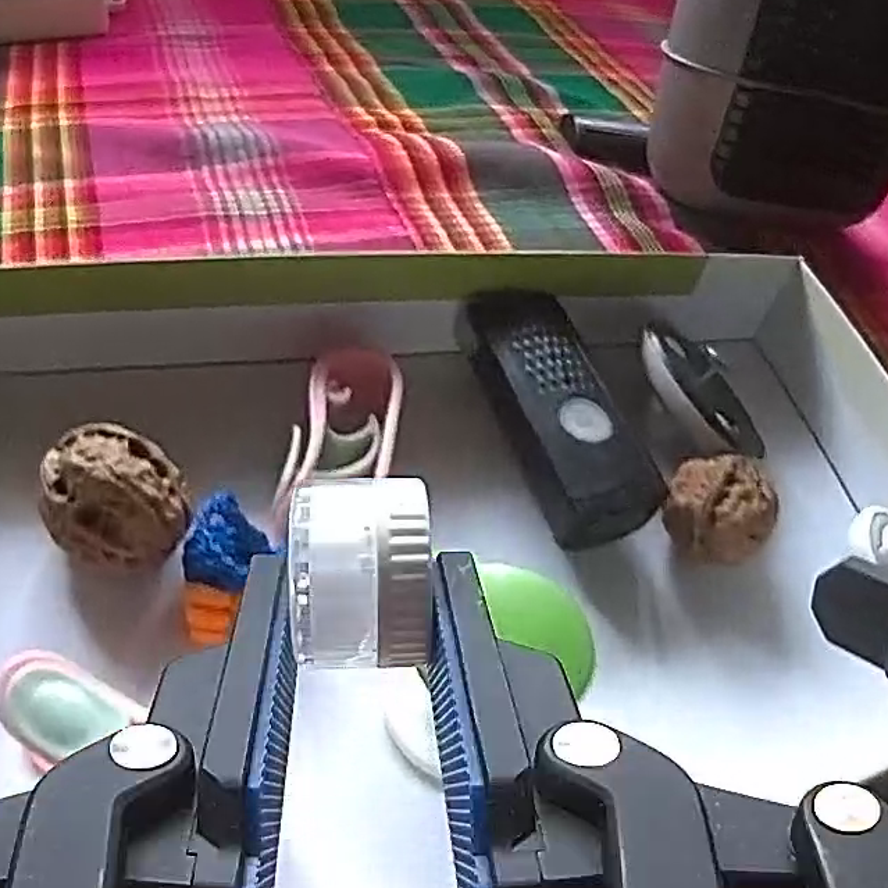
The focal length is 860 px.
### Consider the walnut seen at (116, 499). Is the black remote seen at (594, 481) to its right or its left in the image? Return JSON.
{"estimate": "right"}

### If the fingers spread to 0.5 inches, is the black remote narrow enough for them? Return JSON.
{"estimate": false}

